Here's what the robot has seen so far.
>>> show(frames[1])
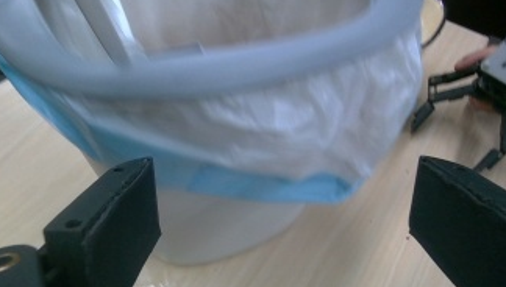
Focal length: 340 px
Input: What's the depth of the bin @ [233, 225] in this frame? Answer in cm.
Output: 27.5 cm.
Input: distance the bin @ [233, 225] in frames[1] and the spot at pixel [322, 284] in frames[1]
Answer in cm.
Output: 11.6 cm.
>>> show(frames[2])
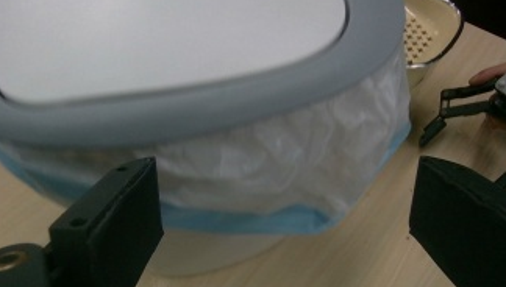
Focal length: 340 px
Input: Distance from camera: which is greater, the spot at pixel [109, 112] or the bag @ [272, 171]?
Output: The bag @ [272, 171].
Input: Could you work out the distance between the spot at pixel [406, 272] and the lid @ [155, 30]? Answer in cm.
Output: 32.2 cm.
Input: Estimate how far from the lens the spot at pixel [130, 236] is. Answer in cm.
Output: 7.8 cm.
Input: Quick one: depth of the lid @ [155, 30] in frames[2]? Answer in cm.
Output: 14.2 cm.
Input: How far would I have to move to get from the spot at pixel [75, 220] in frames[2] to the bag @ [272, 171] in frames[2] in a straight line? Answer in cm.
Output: 8.9 cm.
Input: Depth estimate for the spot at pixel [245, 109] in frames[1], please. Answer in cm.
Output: 13.3 cm.
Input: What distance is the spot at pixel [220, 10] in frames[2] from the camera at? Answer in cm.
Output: 15.1 cm.
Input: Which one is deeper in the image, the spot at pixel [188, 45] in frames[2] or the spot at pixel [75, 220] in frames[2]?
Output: The spot at pixel [188, 45] in frames[2].
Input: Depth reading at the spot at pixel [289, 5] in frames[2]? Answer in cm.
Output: 15.4 cm.
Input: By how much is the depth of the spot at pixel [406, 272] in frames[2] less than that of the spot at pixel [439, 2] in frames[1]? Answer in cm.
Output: 6.3 cm.
